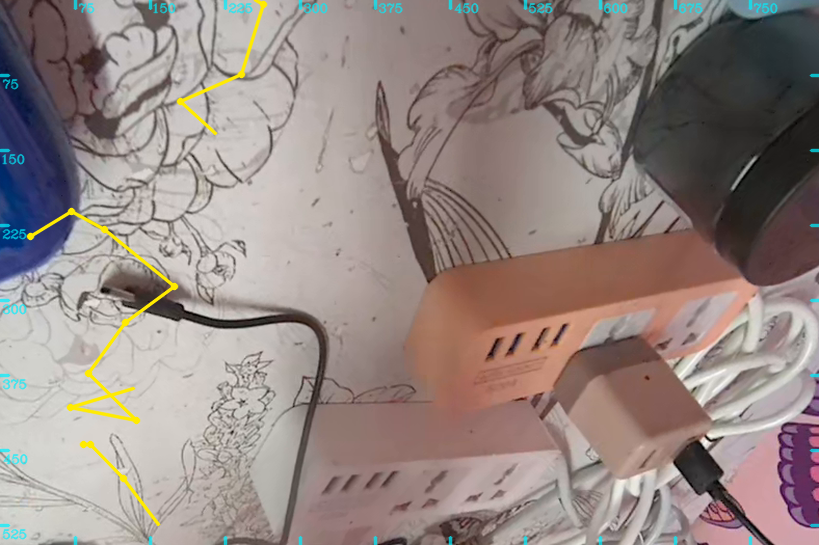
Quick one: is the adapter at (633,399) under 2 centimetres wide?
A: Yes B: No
B
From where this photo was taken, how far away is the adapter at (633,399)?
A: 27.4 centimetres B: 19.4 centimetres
A
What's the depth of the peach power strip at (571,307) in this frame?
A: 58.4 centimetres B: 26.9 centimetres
B
